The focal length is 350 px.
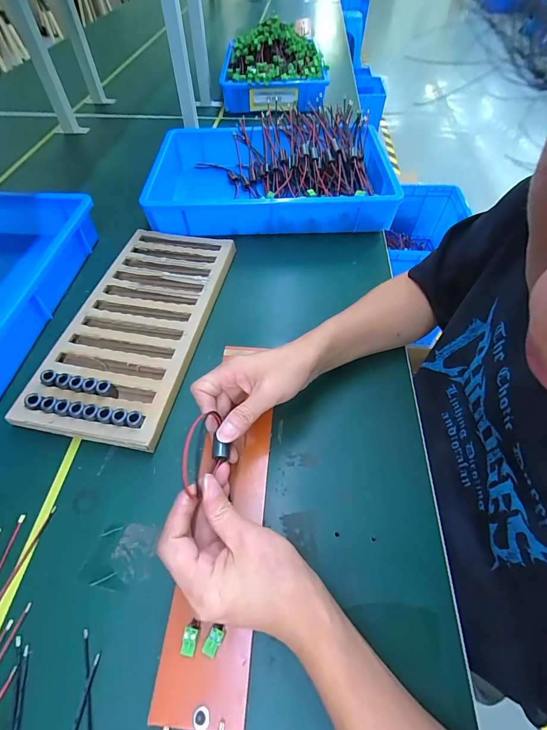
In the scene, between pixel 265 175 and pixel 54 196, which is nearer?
pixel 54 196

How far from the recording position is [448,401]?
39.5 centimetres

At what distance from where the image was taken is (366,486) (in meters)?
0.38

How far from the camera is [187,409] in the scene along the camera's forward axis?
0.42 m

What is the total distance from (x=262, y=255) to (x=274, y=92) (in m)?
0.57

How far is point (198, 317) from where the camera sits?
476 millimetres

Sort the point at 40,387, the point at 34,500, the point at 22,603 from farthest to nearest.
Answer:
the point at 40,387, the point at 34,500, the point at 22,603

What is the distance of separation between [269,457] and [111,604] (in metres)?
0.19

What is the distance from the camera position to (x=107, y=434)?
387 millimetres

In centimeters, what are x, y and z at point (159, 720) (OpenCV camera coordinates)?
(-8.5, 26.1, 28.0)

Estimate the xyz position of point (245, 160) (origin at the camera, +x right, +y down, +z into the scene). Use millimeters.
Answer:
(-61, -447, 714)

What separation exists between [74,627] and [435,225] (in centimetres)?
141.7

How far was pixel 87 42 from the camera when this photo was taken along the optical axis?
161.9cm

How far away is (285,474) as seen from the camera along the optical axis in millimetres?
386

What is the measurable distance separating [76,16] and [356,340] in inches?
95.76

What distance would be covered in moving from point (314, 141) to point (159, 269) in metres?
0.43

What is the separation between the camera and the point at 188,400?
430 mm

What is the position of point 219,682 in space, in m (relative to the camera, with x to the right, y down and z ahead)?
(-0.042, 0.242, 0.289)

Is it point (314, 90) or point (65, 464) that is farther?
point (314, 90)

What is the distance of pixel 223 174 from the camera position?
2.349 ft

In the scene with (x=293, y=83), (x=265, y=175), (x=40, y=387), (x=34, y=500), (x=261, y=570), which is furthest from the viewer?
(x=293, y=83)

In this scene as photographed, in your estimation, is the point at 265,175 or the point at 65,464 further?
the point at 265,175

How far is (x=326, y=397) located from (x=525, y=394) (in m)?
0.21
